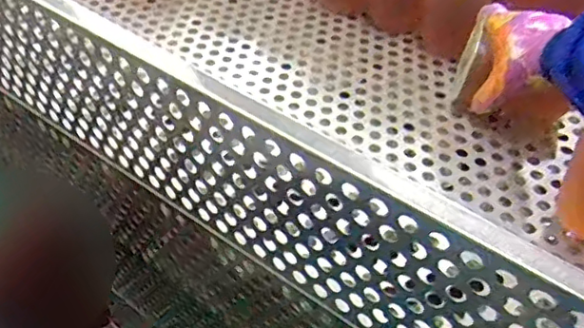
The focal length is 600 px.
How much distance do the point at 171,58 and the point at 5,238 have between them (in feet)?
1.456

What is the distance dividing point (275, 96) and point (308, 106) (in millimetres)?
41

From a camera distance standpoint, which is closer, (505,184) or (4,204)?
(505,184)

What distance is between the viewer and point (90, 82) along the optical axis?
521 mm

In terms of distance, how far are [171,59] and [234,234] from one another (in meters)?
0.157

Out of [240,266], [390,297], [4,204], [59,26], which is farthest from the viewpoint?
[4,204]

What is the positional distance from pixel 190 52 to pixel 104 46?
7.0 cm

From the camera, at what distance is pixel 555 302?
1.069 ft

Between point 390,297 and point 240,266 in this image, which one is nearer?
point 390,297

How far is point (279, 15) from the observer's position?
0.821 metres

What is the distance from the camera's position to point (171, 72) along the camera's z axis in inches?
17.12

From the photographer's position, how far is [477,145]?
2.125 feet

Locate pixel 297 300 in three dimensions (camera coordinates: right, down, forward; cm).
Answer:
(0.4, 11.9, 51.3)

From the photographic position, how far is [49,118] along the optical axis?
24.39 inches

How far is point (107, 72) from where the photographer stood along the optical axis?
490 mm

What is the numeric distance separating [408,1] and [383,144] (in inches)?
8.29

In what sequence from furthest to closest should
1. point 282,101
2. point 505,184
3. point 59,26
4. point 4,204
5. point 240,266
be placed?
1. point 4,204
2. point 282,101
3. point 505,184
4. point 240,266
5. point 59,26

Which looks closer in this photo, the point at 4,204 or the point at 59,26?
the point at 59,26

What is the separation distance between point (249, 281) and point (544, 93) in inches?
12.89

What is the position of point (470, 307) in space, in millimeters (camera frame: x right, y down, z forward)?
(110, 90, 373)

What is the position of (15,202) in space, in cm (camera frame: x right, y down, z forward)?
(-35.8, 5.1, 75.5)

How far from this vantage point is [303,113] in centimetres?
66.9

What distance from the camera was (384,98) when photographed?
0.700 metres
